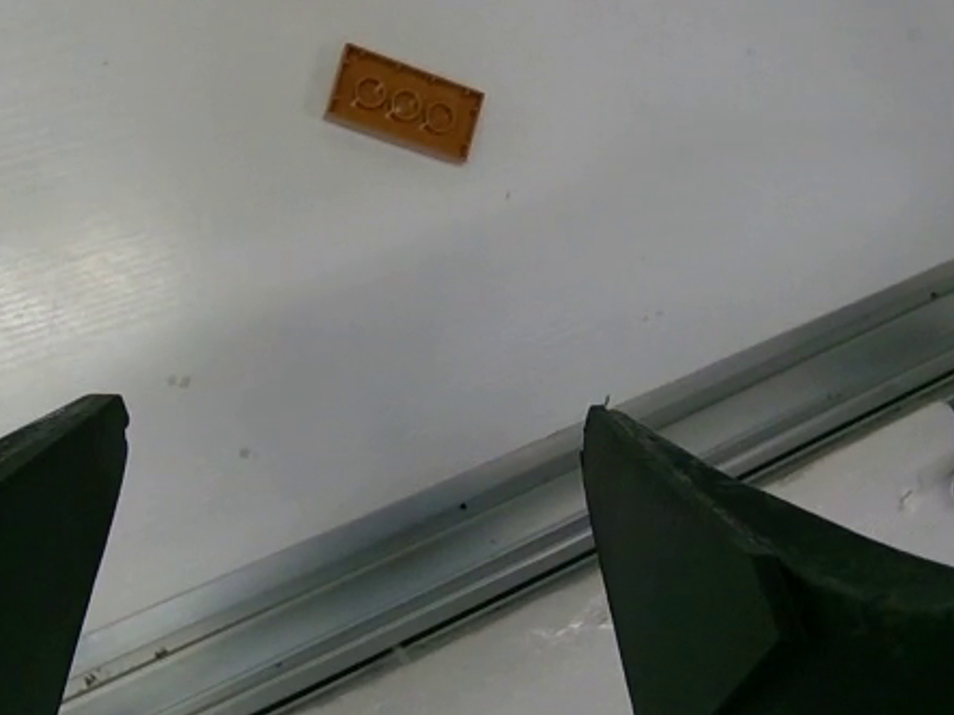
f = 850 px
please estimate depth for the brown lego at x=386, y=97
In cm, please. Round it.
Somewhere near 36 cm.
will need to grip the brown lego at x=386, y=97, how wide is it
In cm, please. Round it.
Close to 3 cm.
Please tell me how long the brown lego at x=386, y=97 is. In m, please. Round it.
Best guess, 0.06 m.
